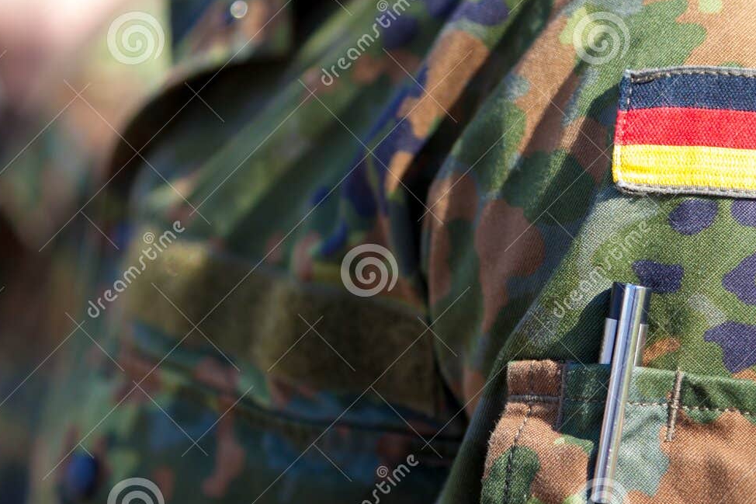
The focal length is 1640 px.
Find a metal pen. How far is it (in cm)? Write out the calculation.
Location: (619, 376)
Endpoints: (599, 503), (632, 286)
Span in the image = sqrt((632 - 599)^2 + (503 - 286)^2) = 219 px
Real span: about 7.2 cm
Depth = focal length * real span / span in the image = 1640 * 7.2 / 219 = 53.9 cm
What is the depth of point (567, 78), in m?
0.589
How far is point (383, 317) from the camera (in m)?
0.666
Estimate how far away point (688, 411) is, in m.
0.539
